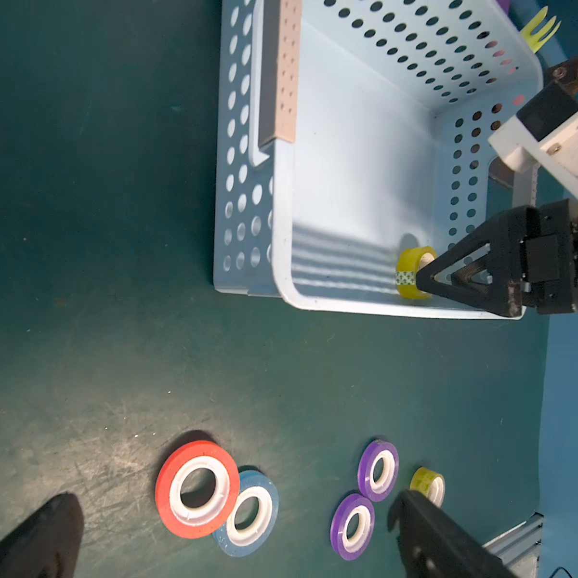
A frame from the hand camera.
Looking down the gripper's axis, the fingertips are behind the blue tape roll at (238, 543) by 7 cm.
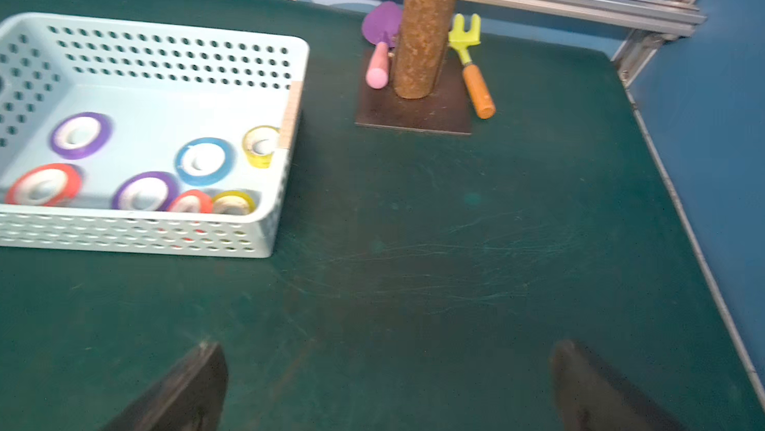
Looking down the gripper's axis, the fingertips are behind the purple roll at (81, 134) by 30 cm.
